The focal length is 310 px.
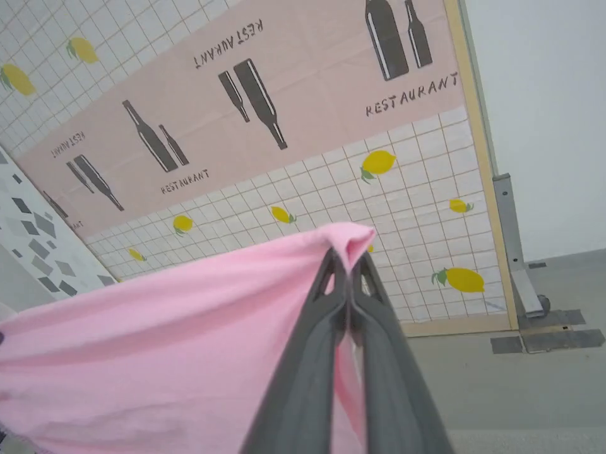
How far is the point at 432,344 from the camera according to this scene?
849 millimetres

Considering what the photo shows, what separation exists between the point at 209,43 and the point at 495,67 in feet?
1.930

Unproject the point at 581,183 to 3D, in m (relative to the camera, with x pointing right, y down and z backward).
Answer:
(0.662, -0.105, -0.666)

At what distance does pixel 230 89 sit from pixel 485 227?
1.998ft

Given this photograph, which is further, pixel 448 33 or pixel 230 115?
pixel 230 115

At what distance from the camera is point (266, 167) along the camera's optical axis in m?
0.739

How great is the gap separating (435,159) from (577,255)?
21.66 inches

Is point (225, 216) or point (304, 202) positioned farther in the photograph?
point (225, 216)

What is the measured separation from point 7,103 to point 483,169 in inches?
47.78

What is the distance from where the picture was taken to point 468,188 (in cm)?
59.8

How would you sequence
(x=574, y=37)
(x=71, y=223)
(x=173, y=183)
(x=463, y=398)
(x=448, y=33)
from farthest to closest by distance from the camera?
(x=71, y=223)
(x=173, y=183)
(x=463, y=398)
(x=574, y=37)
(x=448, y=33)

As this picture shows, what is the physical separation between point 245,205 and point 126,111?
0.351 m

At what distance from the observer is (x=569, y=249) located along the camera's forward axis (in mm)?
762

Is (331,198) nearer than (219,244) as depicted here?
Yes

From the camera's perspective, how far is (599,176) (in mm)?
645

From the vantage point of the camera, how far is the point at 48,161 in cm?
96.8

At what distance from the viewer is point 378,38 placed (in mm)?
522

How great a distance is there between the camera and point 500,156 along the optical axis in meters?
0.698

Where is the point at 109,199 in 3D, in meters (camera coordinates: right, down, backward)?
(-0.566, -0.081, -0.974)

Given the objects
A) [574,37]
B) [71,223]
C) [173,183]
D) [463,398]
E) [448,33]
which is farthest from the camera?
[71,223]

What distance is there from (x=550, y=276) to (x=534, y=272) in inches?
1.57

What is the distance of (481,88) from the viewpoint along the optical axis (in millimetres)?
640

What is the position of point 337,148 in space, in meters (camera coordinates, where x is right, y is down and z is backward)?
(0.074, -0.166, -0.654)
